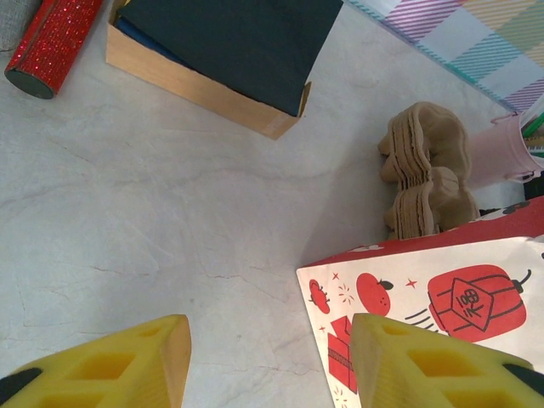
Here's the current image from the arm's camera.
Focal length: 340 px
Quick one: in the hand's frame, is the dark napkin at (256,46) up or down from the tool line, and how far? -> up: 69 mm
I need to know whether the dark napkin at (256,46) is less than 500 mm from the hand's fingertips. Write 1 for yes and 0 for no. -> 1
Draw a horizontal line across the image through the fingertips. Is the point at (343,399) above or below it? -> below
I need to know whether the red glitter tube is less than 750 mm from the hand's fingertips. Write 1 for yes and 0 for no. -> 1
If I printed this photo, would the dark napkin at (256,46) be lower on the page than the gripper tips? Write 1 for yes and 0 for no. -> 0
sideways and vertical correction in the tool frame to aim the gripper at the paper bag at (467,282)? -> right: 125 mm; down: 62 mm
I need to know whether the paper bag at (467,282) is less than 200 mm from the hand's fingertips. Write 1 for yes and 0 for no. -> 1
